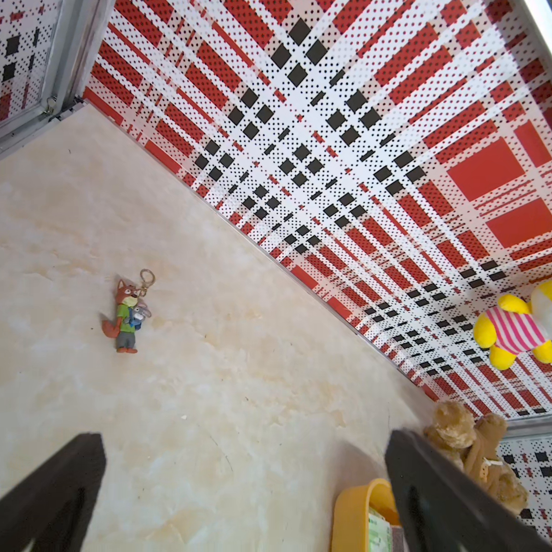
How far in front of the end effector tip, along its axis, is the fox keychain charm seen at (128, 315)?
A. 24 cm
B. 40 cm
Answer: A
Is the fox keychain charm seen at (128, 315) sitting left or right of the fingertips?
A. right
B. left
Answer: B
